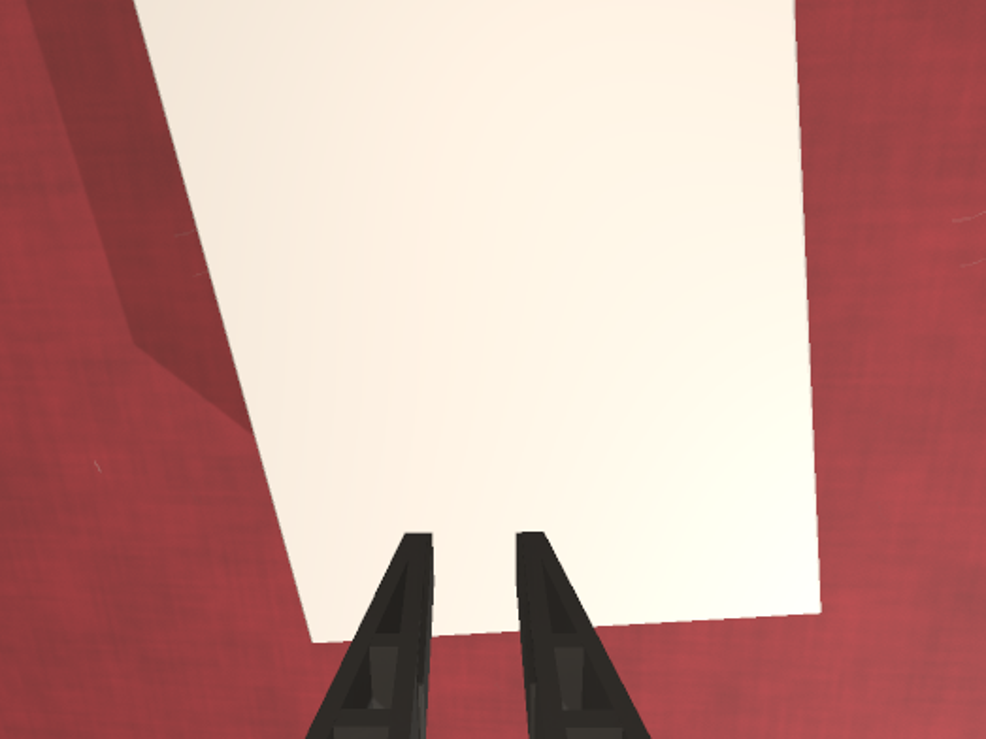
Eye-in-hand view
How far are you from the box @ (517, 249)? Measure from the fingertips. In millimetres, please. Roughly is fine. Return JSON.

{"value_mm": 97}

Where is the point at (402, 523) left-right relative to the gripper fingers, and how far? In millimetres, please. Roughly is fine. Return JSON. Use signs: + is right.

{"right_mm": -21}

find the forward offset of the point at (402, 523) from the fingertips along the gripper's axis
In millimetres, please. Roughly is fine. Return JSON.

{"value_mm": 94}

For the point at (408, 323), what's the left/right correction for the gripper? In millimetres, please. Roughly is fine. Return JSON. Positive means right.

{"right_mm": -18}

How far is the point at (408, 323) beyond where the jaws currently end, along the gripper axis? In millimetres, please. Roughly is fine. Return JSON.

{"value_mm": 93}

